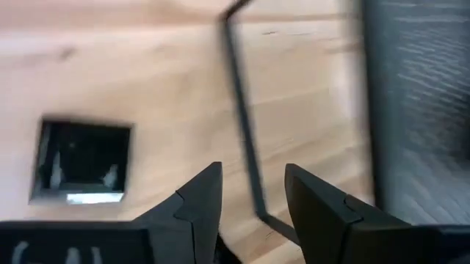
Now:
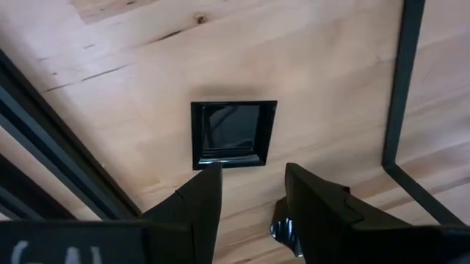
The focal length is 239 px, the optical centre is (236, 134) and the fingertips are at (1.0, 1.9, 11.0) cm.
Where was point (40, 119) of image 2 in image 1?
out of view
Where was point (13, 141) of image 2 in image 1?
out of view
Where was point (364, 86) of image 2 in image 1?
[218, 131]
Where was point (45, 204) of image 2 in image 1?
out of view
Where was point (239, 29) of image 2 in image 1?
[100, 66]
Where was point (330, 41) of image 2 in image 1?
[181, 90]
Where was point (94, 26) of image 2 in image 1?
out of view
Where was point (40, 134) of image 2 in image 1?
out of view
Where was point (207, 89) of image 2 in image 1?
[65, 112]
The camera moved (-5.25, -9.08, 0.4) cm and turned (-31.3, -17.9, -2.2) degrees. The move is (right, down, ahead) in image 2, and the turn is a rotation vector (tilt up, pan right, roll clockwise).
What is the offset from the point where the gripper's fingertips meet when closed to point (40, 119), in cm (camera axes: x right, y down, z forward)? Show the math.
Same point in image 1: out of view, so can't triangulate
Depth ≈ 15.0 cm
Right of the camera ≈ -12.5 cm
Down from the camera ≈ -1.0 cm
From the fingertips = (right, down, depth) − fingertips = (-12.5, -1.0, 15.0) − (1.0, 1.9, 11.0) = (-13.5, -2.9, 4.0) cm
Between the fingers? no
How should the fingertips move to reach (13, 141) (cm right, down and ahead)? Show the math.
Same point in image 1: out of view, so can't triangulate
Depth ≈ 16.8 cm
Right of the camera ≈ -15.9 cm
Down from the camera ≈ 0.6 cm
From the fingertips = (right, down, depth) − fingertips = (-15.9, 0.6, 16.8) − (1.0, 1.9, 11.0) = (-16.9, -1.3, 5.8) cm
Between the fingers? no
